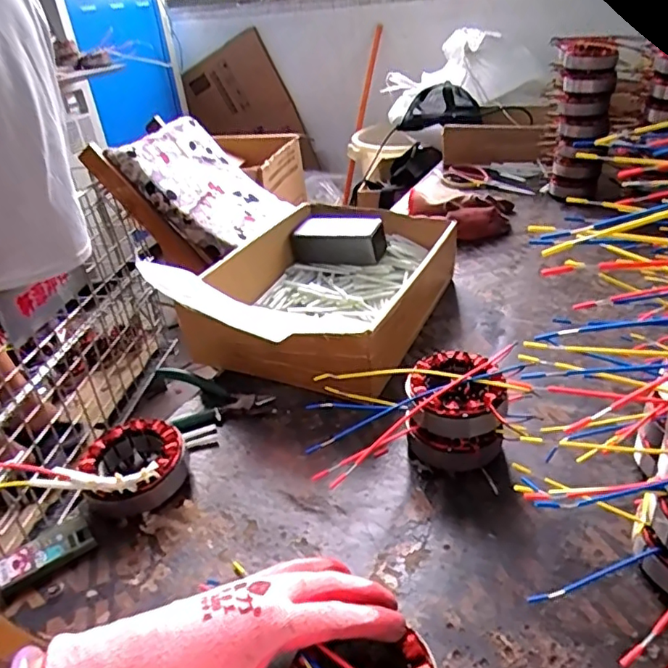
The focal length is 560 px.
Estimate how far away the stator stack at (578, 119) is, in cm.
104.3
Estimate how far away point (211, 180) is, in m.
1.384
